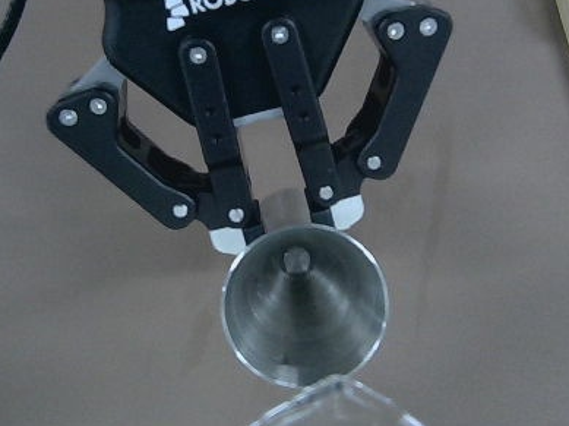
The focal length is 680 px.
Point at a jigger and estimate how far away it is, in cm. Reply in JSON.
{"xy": [306, 305], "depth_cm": 22.6}
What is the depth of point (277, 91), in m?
0.213
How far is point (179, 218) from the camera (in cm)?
23.0
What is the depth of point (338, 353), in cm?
20.8
